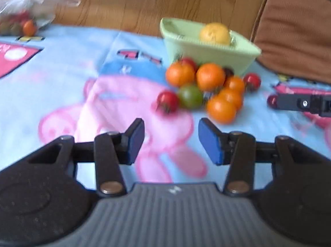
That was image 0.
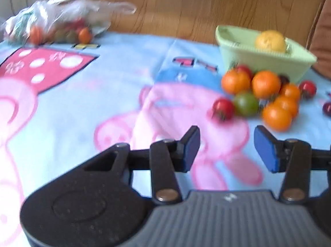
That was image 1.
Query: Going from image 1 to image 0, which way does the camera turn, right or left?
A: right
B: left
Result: A
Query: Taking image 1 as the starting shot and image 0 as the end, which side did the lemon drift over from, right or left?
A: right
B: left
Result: A
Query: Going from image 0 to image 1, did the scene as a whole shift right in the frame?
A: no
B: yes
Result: B
